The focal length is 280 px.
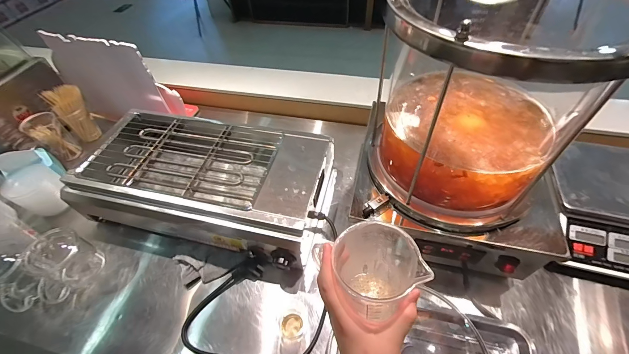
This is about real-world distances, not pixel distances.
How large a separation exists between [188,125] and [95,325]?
1.740 ft

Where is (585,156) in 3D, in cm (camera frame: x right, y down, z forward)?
(65.7, -4.9, 68.5)

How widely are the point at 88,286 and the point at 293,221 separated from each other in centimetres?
52.0

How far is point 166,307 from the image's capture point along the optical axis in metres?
0.62

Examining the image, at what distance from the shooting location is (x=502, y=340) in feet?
1.75

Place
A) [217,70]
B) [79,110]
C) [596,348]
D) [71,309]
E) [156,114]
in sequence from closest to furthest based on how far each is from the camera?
[596,348] < [71,309] < [156,114] < [79,110] < [217,70]

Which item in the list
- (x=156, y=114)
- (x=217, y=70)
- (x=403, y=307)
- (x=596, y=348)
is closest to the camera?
(x=403, y=307)

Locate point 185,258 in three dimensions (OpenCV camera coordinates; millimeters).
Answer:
(-297, 189, 653)

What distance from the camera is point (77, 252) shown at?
2.015 feet

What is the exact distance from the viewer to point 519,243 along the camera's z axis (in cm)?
49.9

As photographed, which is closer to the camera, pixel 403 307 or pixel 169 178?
pixel 403 307

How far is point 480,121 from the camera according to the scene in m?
0.52

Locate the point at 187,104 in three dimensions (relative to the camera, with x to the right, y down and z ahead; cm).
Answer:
(-45.4, -25.8, 101.0)

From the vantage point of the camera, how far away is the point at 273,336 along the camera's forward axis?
575 mm

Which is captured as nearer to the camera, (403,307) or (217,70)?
(403,307)

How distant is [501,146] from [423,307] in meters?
0.34

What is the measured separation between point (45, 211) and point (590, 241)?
1325 mm

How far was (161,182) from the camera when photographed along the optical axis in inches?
28.52

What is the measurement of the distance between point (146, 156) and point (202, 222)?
0.24 meters

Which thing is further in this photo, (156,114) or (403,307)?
(156,114)

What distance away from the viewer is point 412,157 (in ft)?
1.60

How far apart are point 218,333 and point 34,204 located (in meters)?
0.62

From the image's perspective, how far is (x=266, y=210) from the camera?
58.4 centimetres
